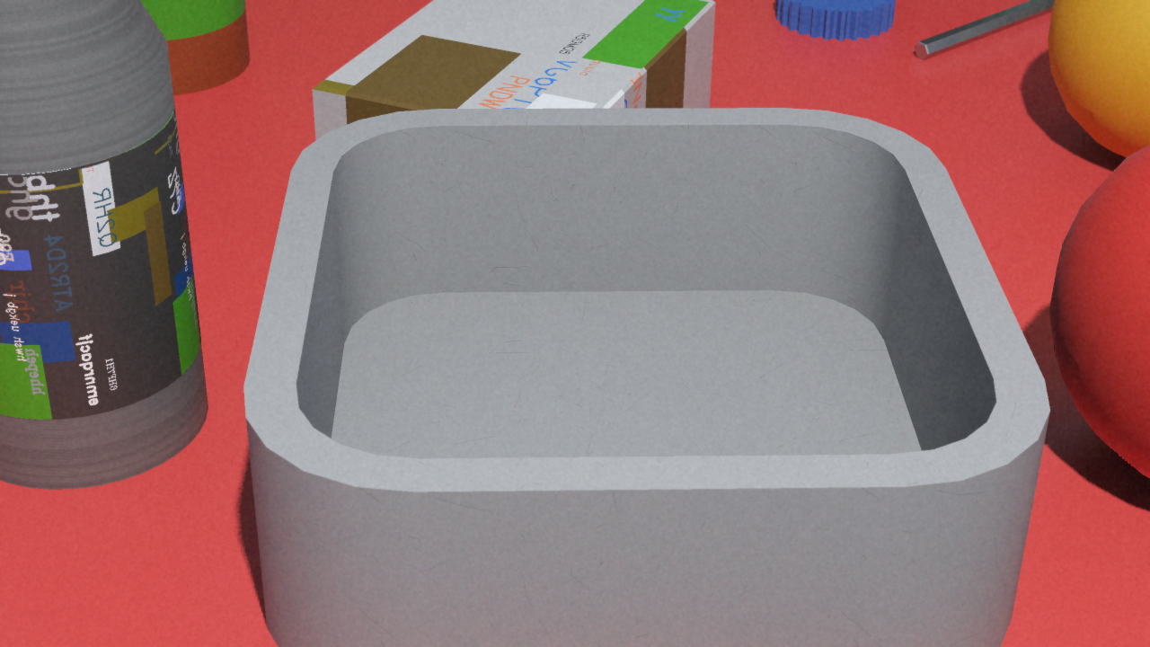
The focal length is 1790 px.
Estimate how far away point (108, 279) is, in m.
0.297
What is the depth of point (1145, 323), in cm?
28.7
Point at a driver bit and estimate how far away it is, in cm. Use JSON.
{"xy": [982, 28], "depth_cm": 49.1}
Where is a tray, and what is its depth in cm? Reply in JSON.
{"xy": [636, 350], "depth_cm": 35.0}
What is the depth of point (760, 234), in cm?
36.3
